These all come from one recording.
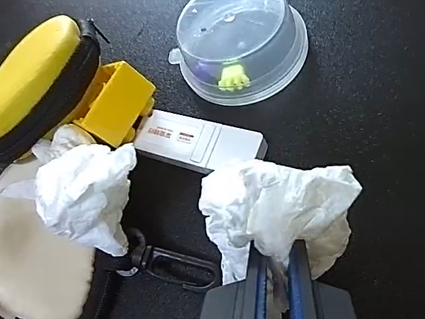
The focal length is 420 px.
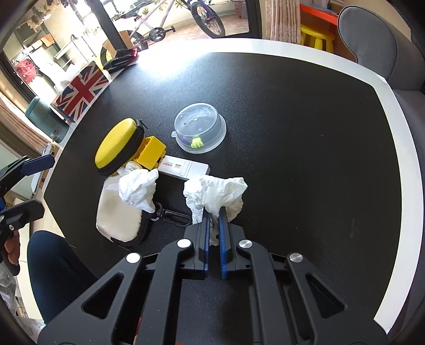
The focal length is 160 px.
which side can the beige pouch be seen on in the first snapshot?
left

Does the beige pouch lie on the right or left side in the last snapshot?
left

